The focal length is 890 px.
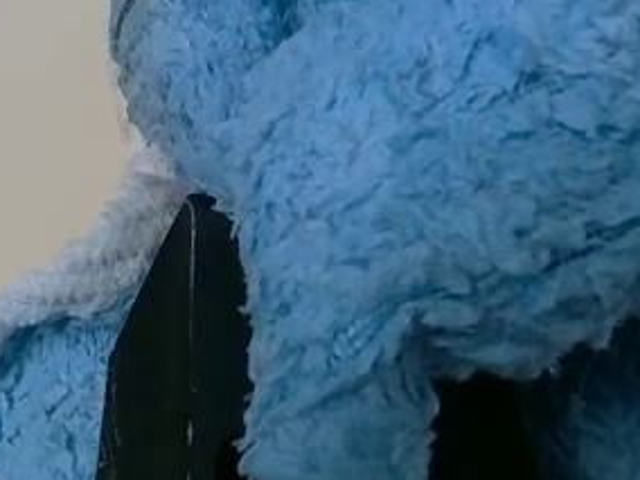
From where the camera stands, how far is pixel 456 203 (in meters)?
0.079

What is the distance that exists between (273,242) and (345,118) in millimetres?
14

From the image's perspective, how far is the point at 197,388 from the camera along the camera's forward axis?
3.36 inches

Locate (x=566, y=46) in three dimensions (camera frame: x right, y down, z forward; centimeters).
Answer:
(2.2, -1.7, 8.0)

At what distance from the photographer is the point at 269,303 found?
0.270 feet

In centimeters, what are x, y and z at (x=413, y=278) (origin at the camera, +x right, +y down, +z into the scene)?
(0.8, 0.3, 7.9)

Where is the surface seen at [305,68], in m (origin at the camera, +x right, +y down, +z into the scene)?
(-0.002, -0.018, 0.090)

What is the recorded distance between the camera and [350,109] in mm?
85

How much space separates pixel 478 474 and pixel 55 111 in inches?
4.21

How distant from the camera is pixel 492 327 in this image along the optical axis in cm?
8.1

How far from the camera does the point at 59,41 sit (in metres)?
0.164

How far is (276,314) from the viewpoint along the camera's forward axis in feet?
0.267

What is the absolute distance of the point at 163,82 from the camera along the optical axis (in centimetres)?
9.8

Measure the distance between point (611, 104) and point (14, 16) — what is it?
127mm

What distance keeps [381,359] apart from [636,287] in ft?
0.077

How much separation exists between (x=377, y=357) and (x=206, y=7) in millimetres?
44

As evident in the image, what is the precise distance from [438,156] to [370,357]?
0.061ft

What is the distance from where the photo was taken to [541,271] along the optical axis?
0.261 feet
